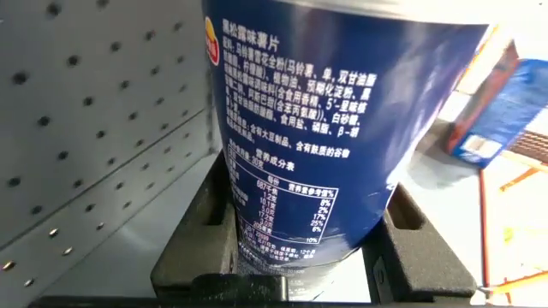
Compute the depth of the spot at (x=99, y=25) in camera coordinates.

Looks like 14.8 cm.

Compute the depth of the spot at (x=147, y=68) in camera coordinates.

Looks like 18.9 cm.

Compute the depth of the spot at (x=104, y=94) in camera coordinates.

Looks like 16.9 cm.

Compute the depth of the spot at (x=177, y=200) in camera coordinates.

Looks like 25.5 cm.

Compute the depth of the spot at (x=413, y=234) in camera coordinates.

Looks like 7.7 cm.

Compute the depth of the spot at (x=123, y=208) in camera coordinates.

Looks like 22.5 cm.

